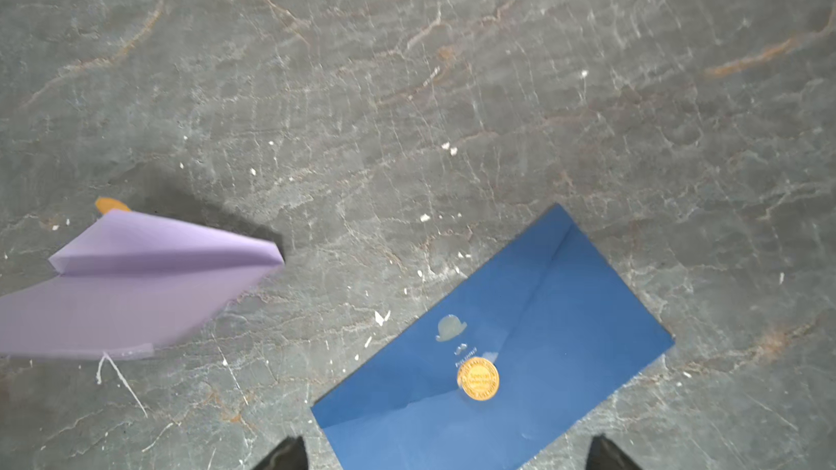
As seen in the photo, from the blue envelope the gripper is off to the left.
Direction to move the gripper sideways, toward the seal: right.
